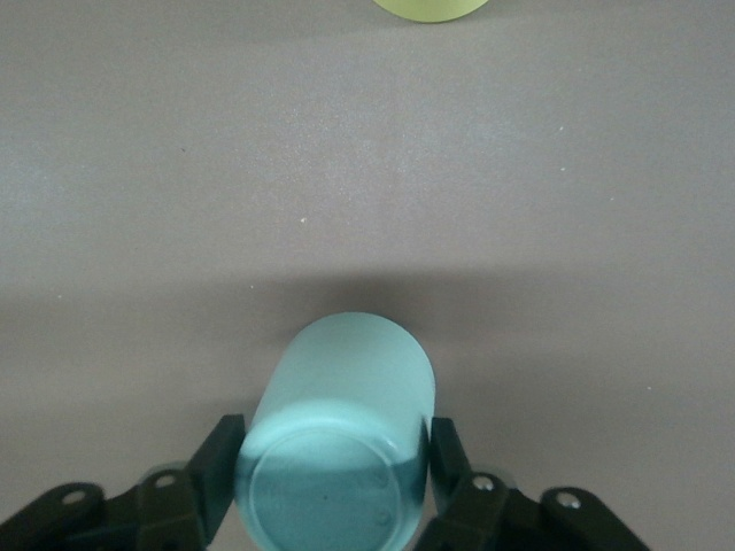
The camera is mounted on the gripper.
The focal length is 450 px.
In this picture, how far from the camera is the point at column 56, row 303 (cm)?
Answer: 20.7
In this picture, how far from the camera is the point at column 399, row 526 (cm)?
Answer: 12.7
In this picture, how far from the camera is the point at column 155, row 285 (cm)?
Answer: 20.4
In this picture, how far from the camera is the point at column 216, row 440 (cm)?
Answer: 13.7
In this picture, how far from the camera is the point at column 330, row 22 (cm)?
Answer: 18.7
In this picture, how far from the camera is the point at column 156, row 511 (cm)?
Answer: 10.1
